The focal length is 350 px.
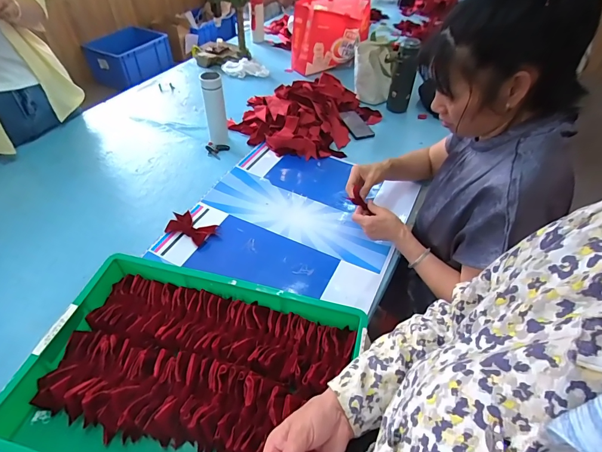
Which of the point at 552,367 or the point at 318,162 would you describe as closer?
the point at 552,367

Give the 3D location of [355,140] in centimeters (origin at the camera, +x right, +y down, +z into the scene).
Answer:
(18.9, -29.8, 123.1)

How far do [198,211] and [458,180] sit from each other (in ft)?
2.173

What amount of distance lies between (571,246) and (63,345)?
30.59 inches

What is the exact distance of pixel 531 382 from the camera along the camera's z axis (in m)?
0.212

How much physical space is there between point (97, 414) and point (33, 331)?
269mm

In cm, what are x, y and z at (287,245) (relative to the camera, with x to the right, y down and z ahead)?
(-3.4, 5.0, 90.1)

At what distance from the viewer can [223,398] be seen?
60.3 cm

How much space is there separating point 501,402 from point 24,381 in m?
0.714

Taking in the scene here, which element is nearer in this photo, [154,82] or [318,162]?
[318,162]

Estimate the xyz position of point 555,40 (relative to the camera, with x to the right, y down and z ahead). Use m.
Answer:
(0.393, -0.285, 0.543)

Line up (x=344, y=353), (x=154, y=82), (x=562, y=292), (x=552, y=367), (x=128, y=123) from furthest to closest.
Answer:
(x=154, y=82) > (x=128, y=123) > (x=344, y=353) > (x=562, y=292) > (x=552, y=367)

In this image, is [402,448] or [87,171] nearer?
[402,448]

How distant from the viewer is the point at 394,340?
0.441m

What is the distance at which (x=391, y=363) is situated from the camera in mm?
417

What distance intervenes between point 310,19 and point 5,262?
1361mm

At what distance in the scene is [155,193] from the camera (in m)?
1.025

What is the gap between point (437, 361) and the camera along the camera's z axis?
0.999 feet

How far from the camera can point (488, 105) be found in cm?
60.5

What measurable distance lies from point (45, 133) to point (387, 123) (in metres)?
1.208

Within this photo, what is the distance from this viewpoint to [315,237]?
0.916m

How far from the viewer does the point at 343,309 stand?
0.683m

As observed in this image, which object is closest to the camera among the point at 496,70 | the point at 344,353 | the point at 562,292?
the point at 562,292
